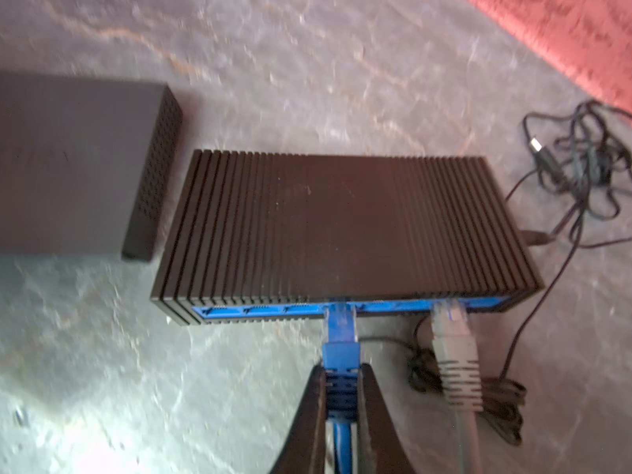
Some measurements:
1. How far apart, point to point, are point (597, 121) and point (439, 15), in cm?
16.2 cm
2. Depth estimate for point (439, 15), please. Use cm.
23.5 cm
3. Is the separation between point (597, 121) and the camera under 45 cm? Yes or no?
yes
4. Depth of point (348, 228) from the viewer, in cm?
10.9 cm
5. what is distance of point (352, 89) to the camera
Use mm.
204 mm
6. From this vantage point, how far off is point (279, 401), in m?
0.141 m
